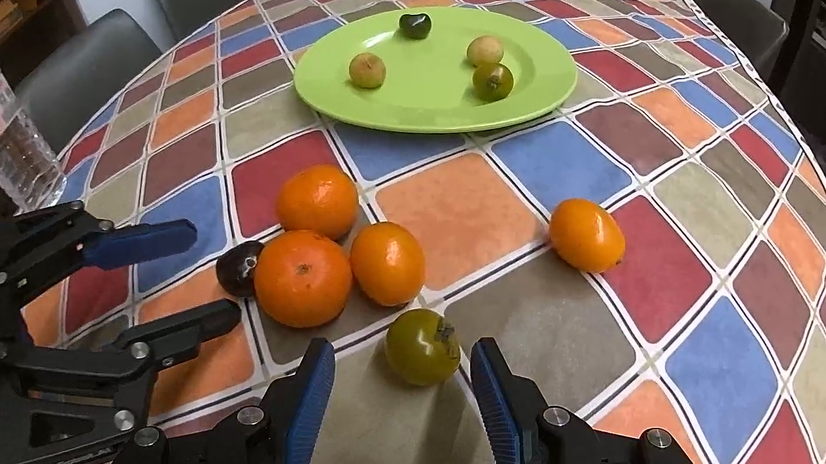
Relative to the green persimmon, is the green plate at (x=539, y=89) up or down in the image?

up

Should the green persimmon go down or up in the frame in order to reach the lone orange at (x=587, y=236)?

up

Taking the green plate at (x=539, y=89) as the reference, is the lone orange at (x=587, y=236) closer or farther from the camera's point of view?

closer

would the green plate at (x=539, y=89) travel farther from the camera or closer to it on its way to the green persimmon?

closer

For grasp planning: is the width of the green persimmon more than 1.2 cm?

Yes.

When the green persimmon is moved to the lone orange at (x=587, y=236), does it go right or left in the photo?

right

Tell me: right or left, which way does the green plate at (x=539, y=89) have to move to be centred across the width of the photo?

left

